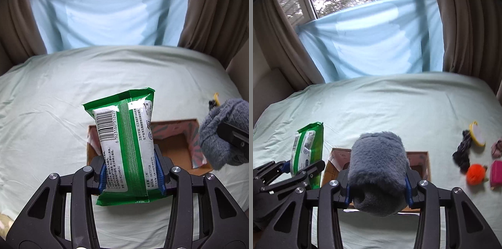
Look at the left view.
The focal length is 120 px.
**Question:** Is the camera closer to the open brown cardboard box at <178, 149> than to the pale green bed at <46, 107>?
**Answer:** yes

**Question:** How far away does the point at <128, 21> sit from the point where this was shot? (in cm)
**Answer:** Close to 64.6 cm.

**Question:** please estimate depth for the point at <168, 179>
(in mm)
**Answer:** It's 70 mm away.

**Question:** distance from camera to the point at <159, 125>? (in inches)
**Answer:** Around 12.4 in.

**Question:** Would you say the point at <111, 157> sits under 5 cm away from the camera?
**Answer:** no

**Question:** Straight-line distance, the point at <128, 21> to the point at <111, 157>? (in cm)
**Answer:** It's about 98.4 cm.

